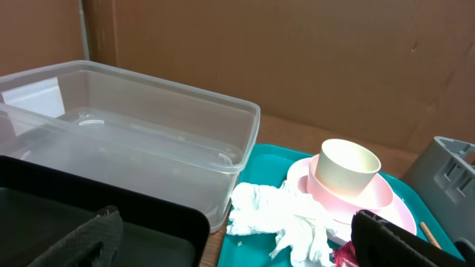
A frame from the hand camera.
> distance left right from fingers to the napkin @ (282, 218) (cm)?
5.0 right
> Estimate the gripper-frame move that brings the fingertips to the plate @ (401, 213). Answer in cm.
24.4 right, 19.0 down, 19.8 forward
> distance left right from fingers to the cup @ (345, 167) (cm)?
13.0 right
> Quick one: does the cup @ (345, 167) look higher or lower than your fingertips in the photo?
higher
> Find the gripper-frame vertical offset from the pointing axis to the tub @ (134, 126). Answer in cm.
11.1 down
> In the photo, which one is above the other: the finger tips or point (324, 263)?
the finger tips
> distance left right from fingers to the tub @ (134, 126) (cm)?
19.3 left
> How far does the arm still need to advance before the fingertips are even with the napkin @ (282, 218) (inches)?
5.1
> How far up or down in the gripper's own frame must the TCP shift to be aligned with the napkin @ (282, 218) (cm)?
13.1 down
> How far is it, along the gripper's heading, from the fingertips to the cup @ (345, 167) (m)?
0.173
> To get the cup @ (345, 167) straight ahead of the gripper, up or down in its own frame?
down
